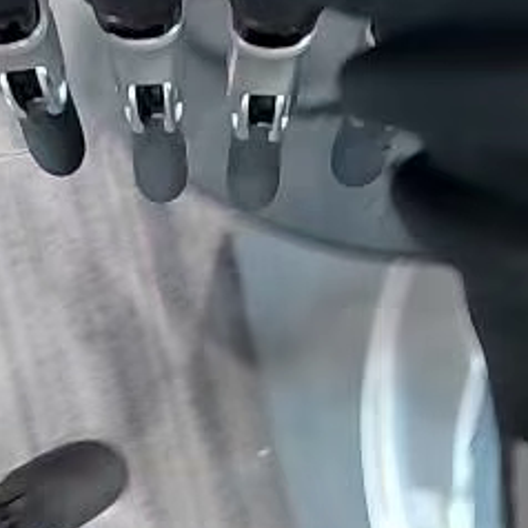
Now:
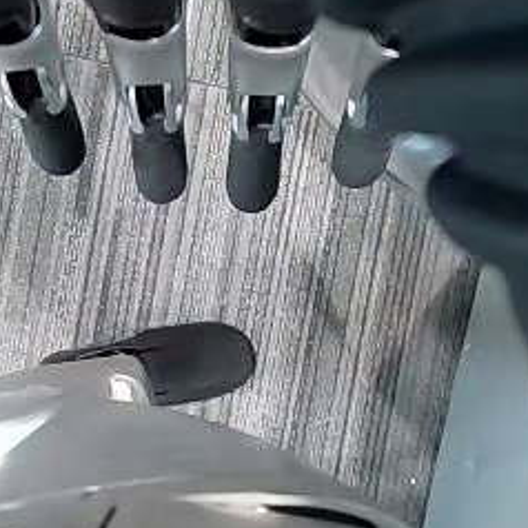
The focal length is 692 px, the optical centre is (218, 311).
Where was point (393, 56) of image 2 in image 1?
on the gripper
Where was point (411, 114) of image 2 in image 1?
on the gripper
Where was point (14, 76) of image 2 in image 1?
on the gripper
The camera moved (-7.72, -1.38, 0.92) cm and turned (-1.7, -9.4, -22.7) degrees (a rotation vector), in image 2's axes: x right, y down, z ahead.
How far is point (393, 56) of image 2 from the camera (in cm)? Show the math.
In image 1: it moves with the camera, so can't triangulate
Estimated depth: about 7.0 cm
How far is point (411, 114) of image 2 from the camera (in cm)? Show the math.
In image 1: it moves with the camera, so can't triangulate
Estimated depth: about 7.0 cm
